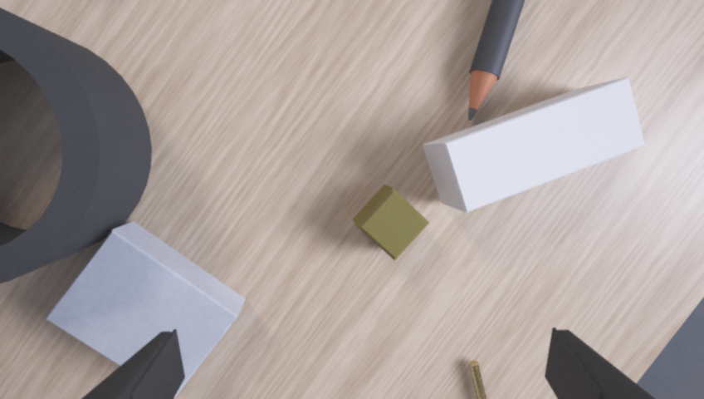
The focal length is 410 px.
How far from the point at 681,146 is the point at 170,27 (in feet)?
0.857

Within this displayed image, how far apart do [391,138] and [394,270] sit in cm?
6.6

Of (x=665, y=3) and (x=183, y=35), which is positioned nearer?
(x=183, y=35)

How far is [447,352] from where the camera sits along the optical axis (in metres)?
0.217

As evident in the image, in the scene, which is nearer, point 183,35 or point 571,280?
point 183,35

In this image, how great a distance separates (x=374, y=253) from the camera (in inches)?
8.16

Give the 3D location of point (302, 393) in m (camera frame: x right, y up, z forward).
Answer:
(-0.025, -0.099, 0.212)

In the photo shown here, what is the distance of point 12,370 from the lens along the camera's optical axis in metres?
0.196

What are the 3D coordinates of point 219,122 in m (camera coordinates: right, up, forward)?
(-0.062, 0.036, 0.193)

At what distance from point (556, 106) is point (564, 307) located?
0.365 feet

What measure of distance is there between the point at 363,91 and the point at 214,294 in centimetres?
11.6

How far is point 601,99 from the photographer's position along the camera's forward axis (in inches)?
6.86

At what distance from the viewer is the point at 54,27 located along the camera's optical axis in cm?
18.1

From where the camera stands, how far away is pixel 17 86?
182 millimetres

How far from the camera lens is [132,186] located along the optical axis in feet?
0.579

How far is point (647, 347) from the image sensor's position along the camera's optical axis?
229 mm
